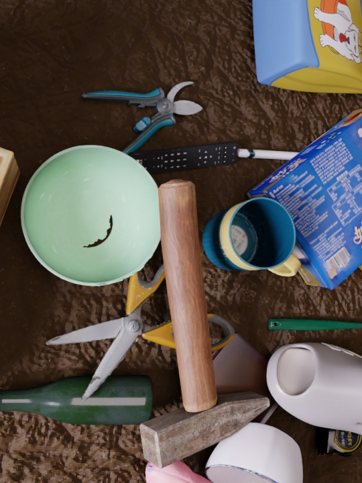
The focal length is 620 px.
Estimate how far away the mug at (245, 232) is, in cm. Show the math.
Endpoints: (202, 236), (295, 236)
True size: about 11.3 cm
Size in pixels = 295 - 202 = 93 px
Distance from the camera = focal length * true size / size in pixels = 620 * 11.3 / 93 = 75.3 cm
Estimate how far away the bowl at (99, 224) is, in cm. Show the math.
Endpoints: (90, 145), (90, 286)
True size: about 15.7 cm
Size in pixels = 286 - 145 = 141 px
Distance from the camera = focal length * true size / size in pixels = 620 * 15.7 / 141 = 69.0 cm
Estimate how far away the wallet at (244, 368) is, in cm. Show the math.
Endpoints: (236, 333), (236, 392)
True size: about 7.5 cm
Size in pixels = 392 - 333 = 59 px
Distance from the camera = focal length * true size / size in pixels = 620 * 7.5 / 59 = 78.8 cm
